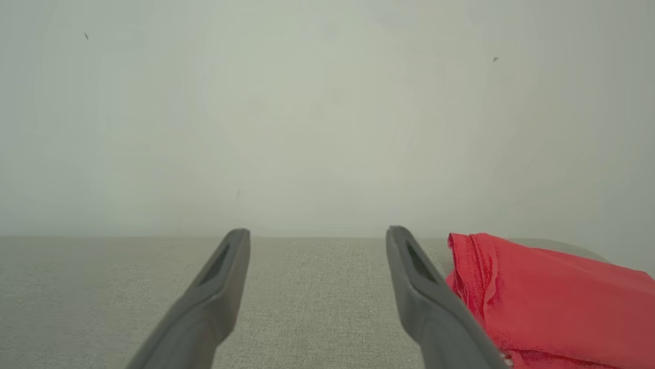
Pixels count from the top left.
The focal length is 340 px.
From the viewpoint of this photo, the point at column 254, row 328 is 26.7 cm away.
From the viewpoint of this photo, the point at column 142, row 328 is 27.0 cm away.
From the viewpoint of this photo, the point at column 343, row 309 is 28.6 cm away.
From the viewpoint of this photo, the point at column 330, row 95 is 50.8 cm away.
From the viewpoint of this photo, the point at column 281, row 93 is 51.2 cm away.
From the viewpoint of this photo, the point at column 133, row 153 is 55.4 cm away.
